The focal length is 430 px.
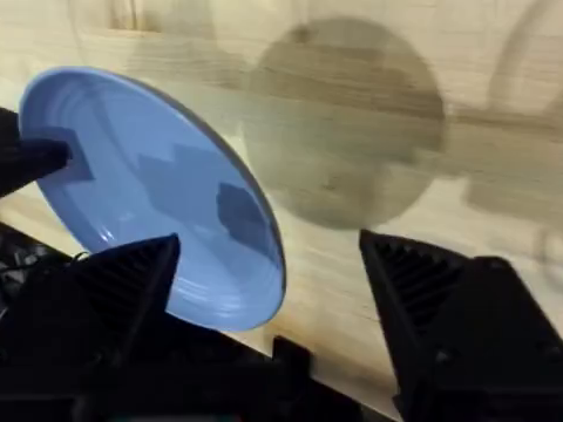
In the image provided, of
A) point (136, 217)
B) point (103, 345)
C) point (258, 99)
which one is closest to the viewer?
point (103, 345)

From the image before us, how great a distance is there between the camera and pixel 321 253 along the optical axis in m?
0.43

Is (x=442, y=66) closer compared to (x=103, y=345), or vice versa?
(x=103, y=345)

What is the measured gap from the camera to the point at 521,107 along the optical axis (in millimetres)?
293

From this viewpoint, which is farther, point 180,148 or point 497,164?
point 497,164

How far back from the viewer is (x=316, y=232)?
0.42 m

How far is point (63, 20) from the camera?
49.4 cm

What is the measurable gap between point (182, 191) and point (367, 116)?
0.594 ft

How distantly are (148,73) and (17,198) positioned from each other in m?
0.43

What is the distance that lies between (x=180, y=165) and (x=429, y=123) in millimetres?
200

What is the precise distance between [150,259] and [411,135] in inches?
9.66

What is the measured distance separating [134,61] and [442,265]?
0.42 metres

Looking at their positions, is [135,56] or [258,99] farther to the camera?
[135,56]

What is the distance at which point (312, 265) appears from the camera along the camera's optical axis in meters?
0.44

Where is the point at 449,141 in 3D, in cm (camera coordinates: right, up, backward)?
(12.5, 5.2, -32.5)

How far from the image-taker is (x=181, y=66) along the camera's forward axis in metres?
0.43

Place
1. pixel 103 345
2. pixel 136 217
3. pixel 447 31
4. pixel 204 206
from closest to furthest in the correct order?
pixel 103 345, pixel 204 206, pixel 136 217, pixel 447 31

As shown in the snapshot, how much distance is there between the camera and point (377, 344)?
1.432 ft

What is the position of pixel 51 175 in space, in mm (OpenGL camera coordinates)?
(-144, 22, -262)

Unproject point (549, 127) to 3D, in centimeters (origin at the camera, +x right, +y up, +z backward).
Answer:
(17.6, 5.6, -28.9)

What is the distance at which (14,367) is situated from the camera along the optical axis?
0.11 metres

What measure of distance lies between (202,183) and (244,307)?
0.257ft

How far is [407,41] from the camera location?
313 mm
